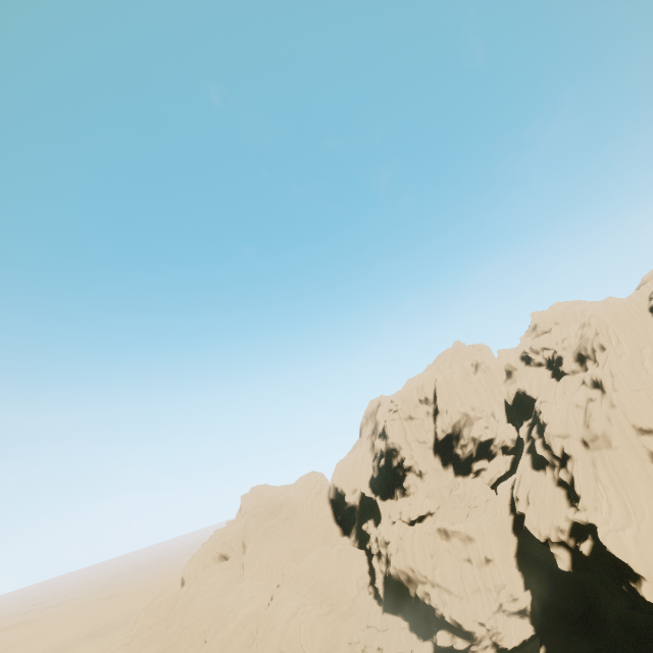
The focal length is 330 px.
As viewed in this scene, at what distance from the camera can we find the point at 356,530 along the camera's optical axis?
69312 mm

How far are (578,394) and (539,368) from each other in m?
15.7

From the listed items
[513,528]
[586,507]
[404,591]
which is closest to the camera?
[586,507]

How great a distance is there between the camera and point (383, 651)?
47.6 metres

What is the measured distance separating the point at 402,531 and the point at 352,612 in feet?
57.1

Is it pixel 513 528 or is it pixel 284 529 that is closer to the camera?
pixel 513 528

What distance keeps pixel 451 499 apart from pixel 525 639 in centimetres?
1741

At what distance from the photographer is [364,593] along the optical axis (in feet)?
183

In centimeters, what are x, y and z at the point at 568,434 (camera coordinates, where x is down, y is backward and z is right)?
(1410, -4278, 3175)

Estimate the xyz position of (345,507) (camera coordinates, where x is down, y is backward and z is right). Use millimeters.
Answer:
(40319, -72688, 4202)

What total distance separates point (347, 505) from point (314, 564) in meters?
13.7

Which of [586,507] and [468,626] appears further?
[468,626]

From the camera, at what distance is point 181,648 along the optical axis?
51.1 metres

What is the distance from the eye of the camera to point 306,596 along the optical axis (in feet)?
182

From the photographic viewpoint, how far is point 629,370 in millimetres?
39375

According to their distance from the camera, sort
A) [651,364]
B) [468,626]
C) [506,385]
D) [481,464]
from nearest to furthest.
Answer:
1. [651,364]
2. [468,626]
3. [481,464]
4. [506,385]

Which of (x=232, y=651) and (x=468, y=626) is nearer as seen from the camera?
(x=468, y=626)

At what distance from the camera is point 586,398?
43.3 meters

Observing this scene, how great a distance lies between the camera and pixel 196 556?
7631 cm

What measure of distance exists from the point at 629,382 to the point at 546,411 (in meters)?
11.7

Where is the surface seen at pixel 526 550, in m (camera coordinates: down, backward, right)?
(29.54, -43.06, 26.44)

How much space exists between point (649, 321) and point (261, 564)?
7829 cm

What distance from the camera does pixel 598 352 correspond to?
4659 cm
